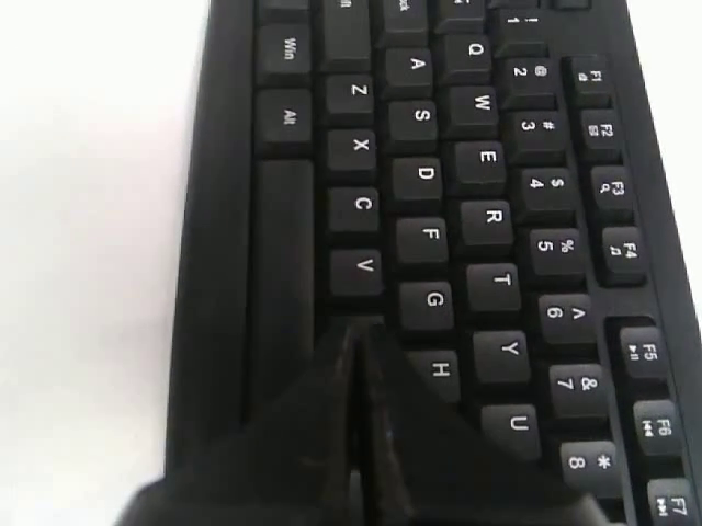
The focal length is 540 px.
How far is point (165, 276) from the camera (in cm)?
16.3
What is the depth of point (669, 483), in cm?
13.5
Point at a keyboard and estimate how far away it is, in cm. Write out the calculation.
Pixel: (434, 170)
Edge pixels: (181, 263), (682, 263)
Span in the image = 682 - 181 = 501 px
Real span ≈ 14.3 cm
Distance from the camera = focal length * real span / span in the image = 540 * 14.3 / 501 = 15.4 cm
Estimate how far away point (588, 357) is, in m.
0.146
